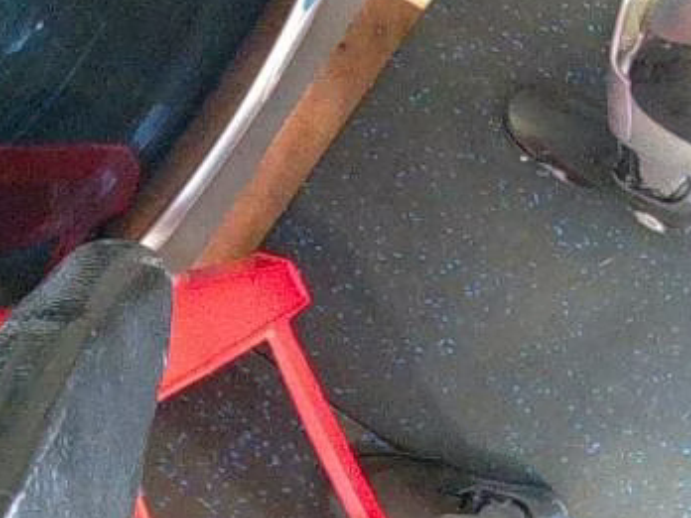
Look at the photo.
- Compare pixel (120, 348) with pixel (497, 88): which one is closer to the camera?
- Pixel (120, 348)
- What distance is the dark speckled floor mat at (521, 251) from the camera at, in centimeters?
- Approx. 68 cm
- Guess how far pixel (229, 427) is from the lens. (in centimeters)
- Approx. 69 cm
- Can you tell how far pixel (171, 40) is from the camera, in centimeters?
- Approx. 60 cm
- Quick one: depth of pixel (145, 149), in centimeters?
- Approx. 62 cm
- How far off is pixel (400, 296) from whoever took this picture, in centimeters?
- Approx. 69 cm
